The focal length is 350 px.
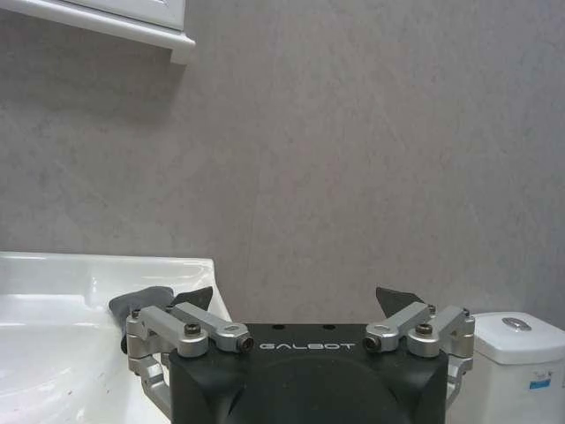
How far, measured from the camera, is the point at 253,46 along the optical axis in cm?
66.1

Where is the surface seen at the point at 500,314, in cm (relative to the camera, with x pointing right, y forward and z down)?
(65.6, 100.4, 29.3)

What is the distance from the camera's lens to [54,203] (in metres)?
0.597

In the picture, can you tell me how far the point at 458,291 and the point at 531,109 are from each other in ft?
1.768

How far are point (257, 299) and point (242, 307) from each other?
37mm

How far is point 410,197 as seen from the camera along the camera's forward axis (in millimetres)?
854

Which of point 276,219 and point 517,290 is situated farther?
point 517,290

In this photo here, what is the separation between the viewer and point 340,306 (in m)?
0.846

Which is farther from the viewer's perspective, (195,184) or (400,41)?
(400,41)

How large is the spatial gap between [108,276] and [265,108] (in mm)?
436

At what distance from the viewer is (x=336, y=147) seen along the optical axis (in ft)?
2.501

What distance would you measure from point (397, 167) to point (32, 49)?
2.464 ft

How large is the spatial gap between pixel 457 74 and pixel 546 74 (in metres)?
0.310

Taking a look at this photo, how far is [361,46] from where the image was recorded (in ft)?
2.417

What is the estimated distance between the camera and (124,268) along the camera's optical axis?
0.630 m

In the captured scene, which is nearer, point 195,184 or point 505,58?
point 195,184

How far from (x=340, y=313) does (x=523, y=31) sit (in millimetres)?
862

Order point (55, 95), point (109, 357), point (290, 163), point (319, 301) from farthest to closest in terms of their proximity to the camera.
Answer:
point (319, 301)
point (290, 163)
point (55, 95)
point (109, 357)

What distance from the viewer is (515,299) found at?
105.0 centimetres

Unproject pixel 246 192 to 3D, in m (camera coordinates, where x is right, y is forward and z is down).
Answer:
(-0.065, 0.713, -0.047)

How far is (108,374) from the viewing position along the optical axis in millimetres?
495

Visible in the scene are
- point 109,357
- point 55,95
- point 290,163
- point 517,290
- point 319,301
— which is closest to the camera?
point 109,357

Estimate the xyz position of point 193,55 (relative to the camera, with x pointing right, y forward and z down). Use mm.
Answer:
(-156, 629, -293)
